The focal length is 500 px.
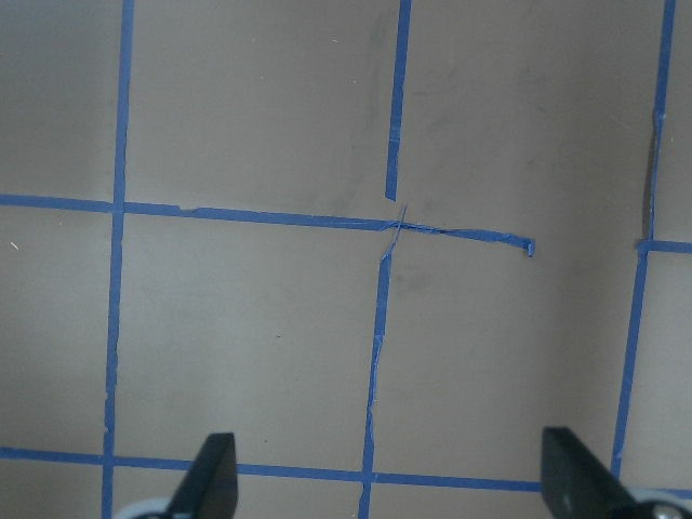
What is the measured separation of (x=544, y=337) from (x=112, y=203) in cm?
41.2

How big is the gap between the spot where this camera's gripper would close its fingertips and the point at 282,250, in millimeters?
311

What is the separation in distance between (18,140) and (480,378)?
0.47 m

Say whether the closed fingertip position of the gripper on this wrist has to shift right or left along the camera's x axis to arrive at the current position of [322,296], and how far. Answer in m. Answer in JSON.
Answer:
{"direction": "left", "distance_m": 0.035}

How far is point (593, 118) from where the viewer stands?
0.45 metres

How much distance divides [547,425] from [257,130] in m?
0.38

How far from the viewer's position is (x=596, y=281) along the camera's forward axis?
1.515 ft

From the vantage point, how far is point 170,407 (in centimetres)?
46.7

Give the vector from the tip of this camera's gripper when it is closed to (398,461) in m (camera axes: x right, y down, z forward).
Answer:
(0.036, 0.131, 0.314)

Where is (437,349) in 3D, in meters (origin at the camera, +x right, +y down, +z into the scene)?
(0.083, 0.082, 0.465)

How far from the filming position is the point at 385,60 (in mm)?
442

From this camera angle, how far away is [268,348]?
1.520 ft

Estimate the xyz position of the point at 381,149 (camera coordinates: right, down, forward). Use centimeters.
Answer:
(3.0, -10.0, 44.9)

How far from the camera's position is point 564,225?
1.498ft

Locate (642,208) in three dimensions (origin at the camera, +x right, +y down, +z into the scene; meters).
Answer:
(0.269, -0.049, 0.456)

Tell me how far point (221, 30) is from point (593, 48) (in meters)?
0.33

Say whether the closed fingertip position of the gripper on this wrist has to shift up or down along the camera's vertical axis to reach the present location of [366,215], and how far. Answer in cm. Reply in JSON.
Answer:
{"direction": "up", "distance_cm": 9.9}

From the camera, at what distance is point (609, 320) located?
465mm

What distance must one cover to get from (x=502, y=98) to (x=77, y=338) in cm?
44.2

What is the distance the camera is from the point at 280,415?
1.538ft

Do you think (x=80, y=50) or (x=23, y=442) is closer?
(x=80, y=50)

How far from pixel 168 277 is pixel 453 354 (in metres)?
0.27

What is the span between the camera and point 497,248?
45.8 centimetres

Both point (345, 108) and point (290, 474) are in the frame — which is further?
point (290, 474)
